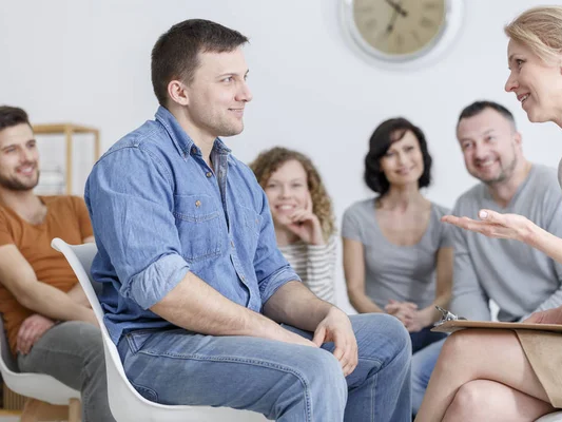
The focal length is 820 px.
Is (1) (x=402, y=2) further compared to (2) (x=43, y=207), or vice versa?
(1) (x=402, y=2)

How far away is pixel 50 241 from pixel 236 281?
4.05ft

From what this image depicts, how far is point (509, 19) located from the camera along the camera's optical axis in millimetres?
4282

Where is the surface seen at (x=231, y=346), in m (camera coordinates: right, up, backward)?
(-0.10, -0.26, -1.57)

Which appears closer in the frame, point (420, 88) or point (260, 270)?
point (260, 270)

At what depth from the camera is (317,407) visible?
1.46m

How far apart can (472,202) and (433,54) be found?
156 centimetres

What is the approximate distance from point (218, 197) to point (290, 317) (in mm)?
317

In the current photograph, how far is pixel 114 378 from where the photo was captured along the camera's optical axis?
64.8 inches

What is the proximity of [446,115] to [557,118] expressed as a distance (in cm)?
259

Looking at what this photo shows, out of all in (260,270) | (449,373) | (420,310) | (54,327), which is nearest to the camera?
(449,373)

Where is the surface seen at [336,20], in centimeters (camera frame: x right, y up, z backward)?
(30, 103, -443)

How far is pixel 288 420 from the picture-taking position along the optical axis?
146 cm

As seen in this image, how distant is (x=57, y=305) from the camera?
2.58m

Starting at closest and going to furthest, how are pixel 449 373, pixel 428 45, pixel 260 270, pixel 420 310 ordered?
pixel 449 373, pixel 260 270, pixel 420 310, pixel 428 45

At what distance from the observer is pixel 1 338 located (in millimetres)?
2548

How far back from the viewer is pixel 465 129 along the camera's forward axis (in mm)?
3048

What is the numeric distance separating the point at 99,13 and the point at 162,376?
3.34 metres

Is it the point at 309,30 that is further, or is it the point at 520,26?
the point at 309,30

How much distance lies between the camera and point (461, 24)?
172 inches

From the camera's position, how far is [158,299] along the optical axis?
1.57 m

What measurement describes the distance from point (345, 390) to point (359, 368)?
23cm

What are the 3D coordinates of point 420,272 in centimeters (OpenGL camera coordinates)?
(53, -24, -313)
